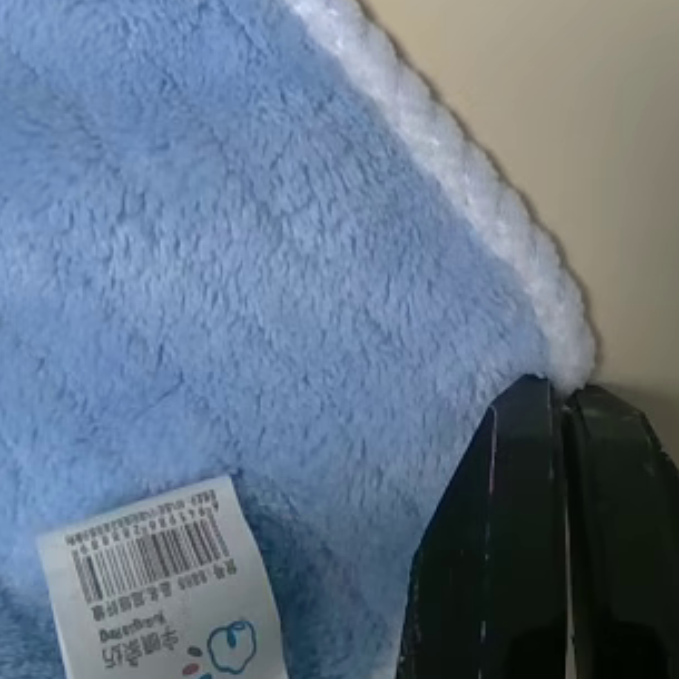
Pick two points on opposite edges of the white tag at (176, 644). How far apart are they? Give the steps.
Real size: about 2.7 cm
Endpoints: (68, 677), (277, 614)
Apparent size = sqrt((277 - 68)^2 + (677 - 614)^2) = 218 px
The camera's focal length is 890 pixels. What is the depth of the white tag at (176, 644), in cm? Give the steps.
Distance from the camera = focal length * real size / apparent size = 890 * 2.7 / 218 = 11.0 cm
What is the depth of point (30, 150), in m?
0.125
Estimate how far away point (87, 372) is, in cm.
12.5
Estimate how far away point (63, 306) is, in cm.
12.5
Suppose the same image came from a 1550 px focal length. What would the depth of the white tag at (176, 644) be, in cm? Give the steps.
Distance from the camera = focal length * real size / apparent size = 1550 * 2.7 / 218 = 19.2 cm
